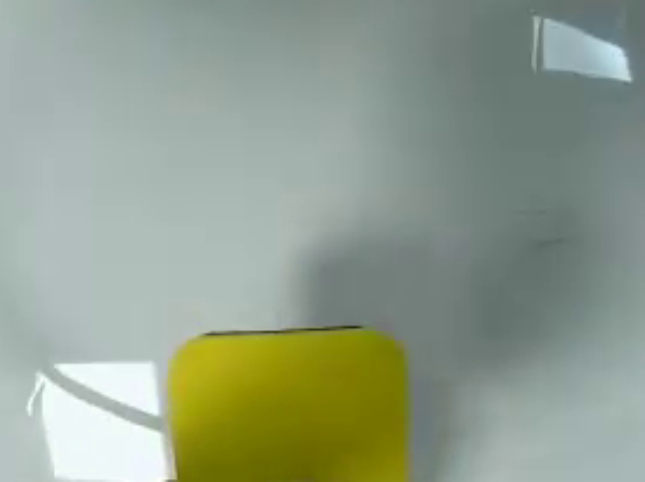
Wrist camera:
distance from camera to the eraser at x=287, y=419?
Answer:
9.4 cm.
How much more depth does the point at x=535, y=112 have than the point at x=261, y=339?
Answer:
9.9 cm.
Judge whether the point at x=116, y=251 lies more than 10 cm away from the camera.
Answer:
Yes.
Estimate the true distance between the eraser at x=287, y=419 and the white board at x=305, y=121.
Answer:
12.6 cm.
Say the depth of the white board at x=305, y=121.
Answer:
19.0 cm.
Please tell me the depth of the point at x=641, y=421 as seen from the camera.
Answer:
19.1 cm.
